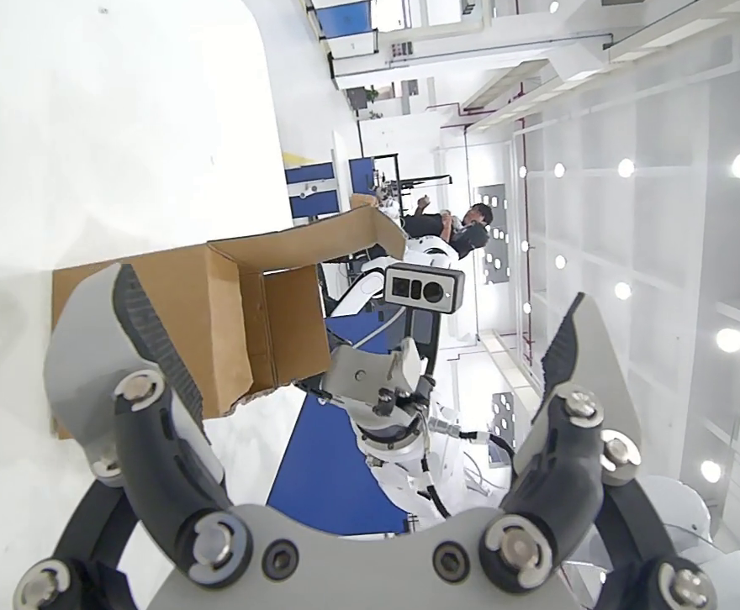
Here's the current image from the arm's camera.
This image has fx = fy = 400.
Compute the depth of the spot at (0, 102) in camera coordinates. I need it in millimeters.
162
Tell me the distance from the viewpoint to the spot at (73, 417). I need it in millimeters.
76
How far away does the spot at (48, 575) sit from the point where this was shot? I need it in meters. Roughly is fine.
0.06
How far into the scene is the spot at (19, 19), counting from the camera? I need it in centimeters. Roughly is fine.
17
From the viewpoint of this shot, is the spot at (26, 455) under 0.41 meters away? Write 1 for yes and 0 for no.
1
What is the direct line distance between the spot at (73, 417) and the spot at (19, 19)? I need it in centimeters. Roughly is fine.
22
